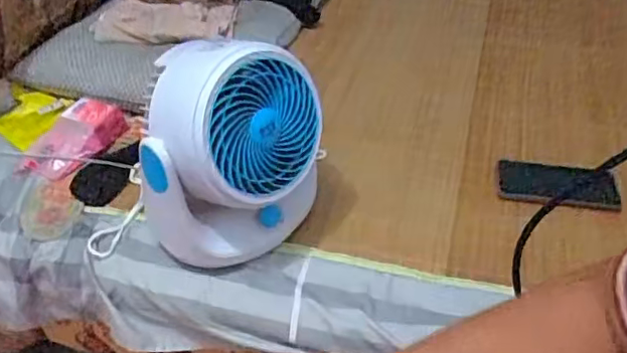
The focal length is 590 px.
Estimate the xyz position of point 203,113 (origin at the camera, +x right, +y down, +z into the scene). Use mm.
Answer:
(-120, -69, 646)

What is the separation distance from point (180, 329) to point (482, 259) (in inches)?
15.78

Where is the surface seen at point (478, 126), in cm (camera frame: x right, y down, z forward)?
(35.0, -10.7, 126.8)

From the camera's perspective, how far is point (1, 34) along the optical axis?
3.272 feet

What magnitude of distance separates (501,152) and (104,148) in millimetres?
830

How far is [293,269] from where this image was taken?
30.26 inches

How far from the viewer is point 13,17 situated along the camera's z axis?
1.010 meters

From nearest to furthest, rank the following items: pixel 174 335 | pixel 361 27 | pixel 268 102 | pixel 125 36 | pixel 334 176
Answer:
pixel 268 102
pixel 174 335
pixel 334 176
pixel 125 36
pixel 361 27

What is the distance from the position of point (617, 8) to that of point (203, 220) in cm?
110.2

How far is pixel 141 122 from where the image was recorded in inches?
38.75

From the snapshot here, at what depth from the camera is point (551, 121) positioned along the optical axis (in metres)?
1.256

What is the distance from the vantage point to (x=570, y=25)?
1383 millimetres

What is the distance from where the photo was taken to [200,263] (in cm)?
76.5

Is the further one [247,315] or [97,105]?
[97,105]

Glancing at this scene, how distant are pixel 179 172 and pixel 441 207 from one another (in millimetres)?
387

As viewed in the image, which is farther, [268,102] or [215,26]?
[215,26]

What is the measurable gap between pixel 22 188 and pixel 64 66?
279mm

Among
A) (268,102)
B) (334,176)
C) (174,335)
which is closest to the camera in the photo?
(268,102)

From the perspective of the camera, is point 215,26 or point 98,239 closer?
point 98,239

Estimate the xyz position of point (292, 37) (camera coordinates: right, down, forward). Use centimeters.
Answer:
(-4.3, -28.5, 121.8)

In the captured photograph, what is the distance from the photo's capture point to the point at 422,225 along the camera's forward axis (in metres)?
0.829

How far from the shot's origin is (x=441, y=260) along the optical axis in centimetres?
78.0

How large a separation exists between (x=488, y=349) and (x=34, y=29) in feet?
3.211
